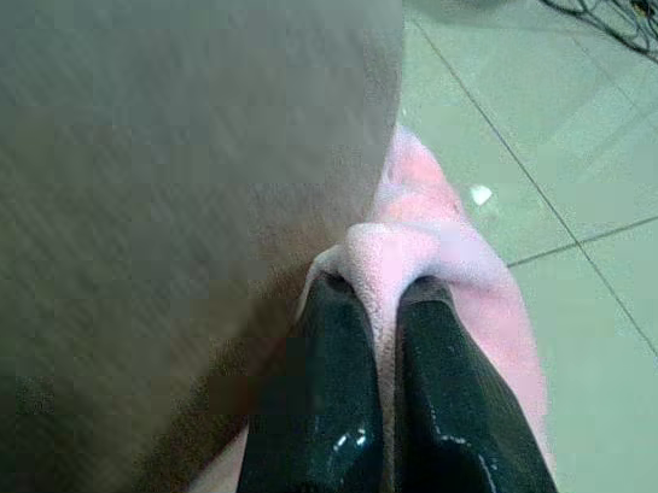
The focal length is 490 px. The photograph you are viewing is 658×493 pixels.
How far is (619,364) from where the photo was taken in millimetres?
680

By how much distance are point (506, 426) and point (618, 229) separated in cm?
91.4

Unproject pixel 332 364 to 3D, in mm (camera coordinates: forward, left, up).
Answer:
(65, 0, -16)

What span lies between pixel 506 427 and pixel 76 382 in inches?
2.98

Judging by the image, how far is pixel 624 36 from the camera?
51.35 inches

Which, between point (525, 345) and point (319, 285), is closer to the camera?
point (319, 285)

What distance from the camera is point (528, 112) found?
923 millimetres

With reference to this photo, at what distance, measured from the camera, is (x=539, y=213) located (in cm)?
79.5

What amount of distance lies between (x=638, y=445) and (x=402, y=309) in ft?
2.24

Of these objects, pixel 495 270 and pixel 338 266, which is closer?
pixel 338 266

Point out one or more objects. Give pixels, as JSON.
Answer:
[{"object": "sofa", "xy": [156, 133]}]

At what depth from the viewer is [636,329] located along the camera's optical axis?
736 millimetres

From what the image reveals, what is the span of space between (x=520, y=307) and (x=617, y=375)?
2.153 ft

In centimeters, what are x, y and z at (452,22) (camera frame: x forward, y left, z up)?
(99.5, -25.0, 45.7)

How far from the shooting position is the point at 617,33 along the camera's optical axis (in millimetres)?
1299

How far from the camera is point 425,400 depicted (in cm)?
6.2

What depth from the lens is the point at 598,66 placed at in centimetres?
112.9

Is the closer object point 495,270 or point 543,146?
point 495,270
